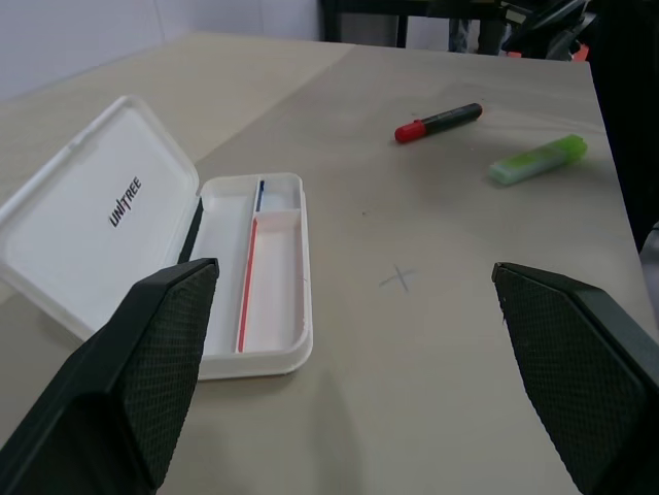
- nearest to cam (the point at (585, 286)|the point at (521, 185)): The point at (585, 286)
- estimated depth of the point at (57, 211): 194 mm
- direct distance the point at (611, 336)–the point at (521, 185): 341 mm
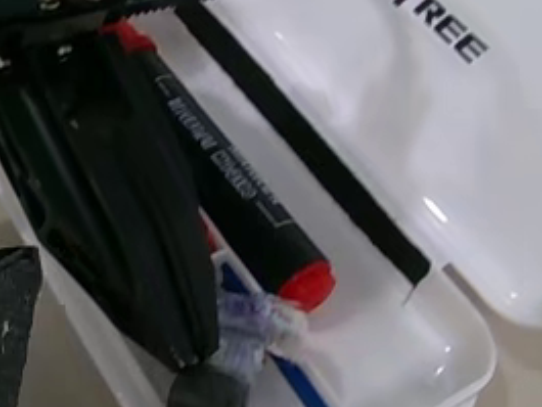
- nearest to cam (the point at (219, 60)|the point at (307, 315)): The point at (307, 315)
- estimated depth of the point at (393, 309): 228 mm
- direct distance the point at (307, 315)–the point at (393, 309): 26 mm
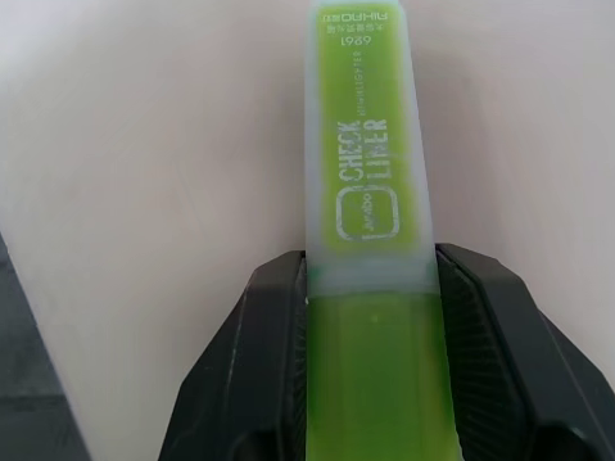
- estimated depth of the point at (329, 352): 83 mm
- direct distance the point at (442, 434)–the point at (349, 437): 14 mm
